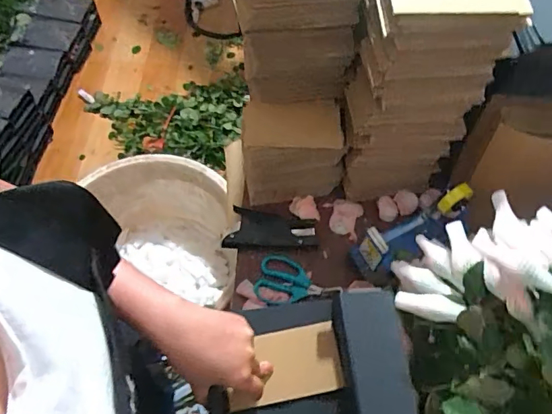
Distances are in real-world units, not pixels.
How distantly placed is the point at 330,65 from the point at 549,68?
0.962 feet

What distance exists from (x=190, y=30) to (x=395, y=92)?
199.4 centimetres

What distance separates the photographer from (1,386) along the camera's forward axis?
0.246 m

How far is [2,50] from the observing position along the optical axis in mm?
1949

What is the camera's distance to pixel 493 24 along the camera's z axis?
537mm

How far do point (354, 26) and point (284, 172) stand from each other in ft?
0.798

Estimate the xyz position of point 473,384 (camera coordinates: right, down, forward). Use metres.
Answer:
(0.210, 0.189, 0.493)

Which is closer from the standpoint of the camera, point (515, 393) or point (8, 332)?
point (8, 332)

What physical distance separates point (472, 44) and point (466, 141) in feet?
0.649

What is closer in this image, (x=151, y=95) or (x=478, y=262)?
(x=478, y=262)

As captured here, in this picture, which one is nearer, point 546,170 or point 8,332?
point 8,332

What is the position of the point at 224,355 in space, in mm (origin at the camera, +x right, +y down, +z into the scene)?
(-53, 150, 478)

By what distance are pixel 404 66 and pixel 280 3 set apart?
0.586ft

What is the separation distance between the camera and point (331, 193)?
32.92 inches

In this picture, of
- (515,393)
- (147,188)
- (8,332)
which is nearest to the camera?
(8,332)

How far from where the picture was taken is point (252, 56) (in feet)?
2.198

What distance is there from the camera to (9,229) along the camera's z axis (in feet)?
0.944

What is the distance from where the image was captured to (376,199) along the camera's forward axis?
0.844 m

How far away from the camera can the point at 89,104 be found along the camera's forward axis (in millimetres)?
2069

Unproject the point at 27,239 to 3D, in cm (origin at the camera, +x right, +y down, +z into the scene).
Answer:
(-15.6, 2.0, 29.7)

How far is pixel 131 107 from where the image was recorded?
202.2 cm

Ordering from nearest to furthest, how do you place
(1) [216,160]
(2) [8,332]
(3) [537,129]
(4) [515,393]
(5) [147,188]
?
(2) [8,332] → (4) [515,393] → (3) [537,129] → (5) [147,188] → (1) [216,160]

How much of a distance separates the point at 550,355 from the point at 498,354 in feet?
0.253
